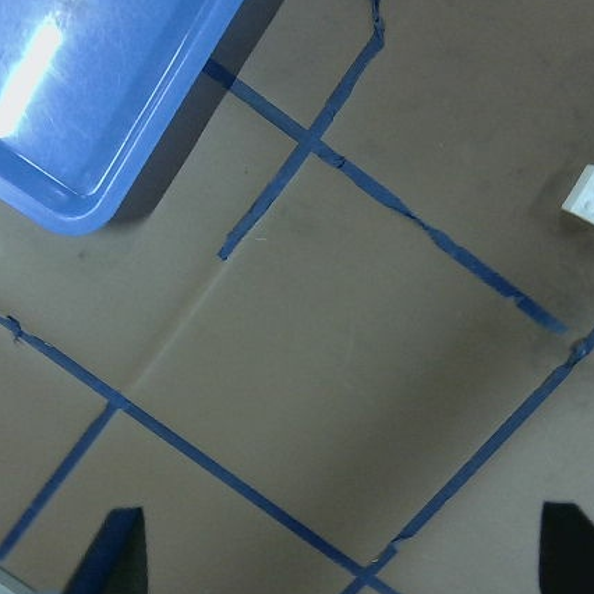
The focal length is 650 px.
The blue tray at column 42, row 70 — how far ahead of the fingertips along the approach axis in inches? Roughly 12 inches ahead of the tips.
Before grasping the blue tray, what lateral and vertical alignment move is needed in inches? 7 inches left and 7 inches up.
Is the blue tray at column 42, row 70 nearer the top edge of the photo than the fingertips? Yes.
